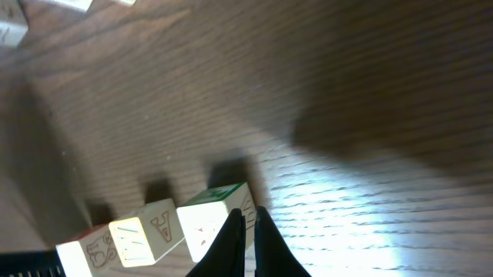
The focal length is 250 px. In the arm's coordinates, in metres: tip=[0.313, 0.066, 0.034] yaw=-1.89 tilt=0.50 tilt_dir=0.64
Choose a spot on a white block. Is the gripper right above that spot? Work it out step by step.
White block: pixel (88, 255)
Going straight down, the gripper lands at: (278, 190)
Error right in the picture ≈ -0.129 m
Error up in the picture ≈ -0.061 m
Picture right, in the arm's axes = (cos(yaw), sin(yaw)) = (cos(-1.89), sin(-1.89)) = (-0.314, -0.949)
Picture up, in the arm's axes = (-sin(yaw), cos(yaw)) = (0.949, -0.314)
Move = error right × picture right + error up × picture up = -0.129 × (-0.314, -0.949) + (-0.061) × (0.949, -0.314) = (-0.017, 0.142) m
New position = tip + move = (0.313, 0.066) + (-0.017, 0.142) = (0.296, 0.208) m
Length of the move = √((-0.017)² + 0.142²) = 0.143 m
Lined up (within 0.02 m)? 0.143 ≥ 0.02, so no
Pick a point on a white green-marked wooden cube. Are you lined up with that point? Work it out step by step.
White green-marked wooden cube: pixel (204, 211)
Going straight down, the gripper lands at: (278, 190)
Error right in the picture ≈ -0.028 m
Error up in the picture ≈ -0.005 m
Picture right, in the arm's axes = (cos(yaw), sin(yaw)) = (cos(-1.89), sin(-1.89)) = (-0.314, -0.949)
Picture up, in the arm's axes = (-sin(yaw), cos(yaw)) = (0.949, -0.314)
Move = error right × picture right + error up × picture up = -0.028 × (-0.314, -0.949) + (-0.005) × (0.949, -0.314) = (0.004, 0.028) m
New position = tip + move = (0.313, 0.066) + (0.004, 0.028) = (0.317, 0.094) m
Length of the move = √(0.004² + 0.028²) = 0.028 m
Lined up (within 0.02 m)? 0.028 ≥ 0.02, so no
